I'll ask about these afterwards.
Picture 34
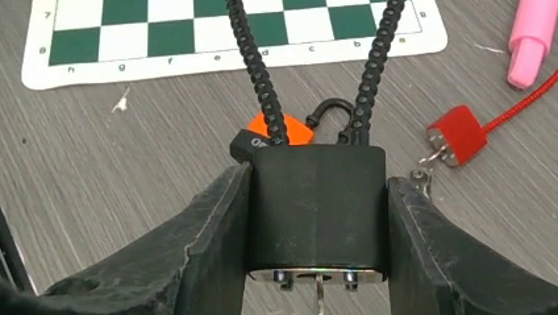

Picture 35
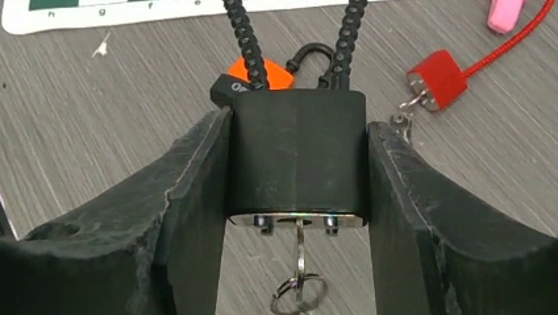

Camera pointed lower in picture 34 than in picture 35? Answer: no
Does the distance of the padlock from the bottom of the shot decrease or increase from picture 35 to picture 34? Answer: decrease
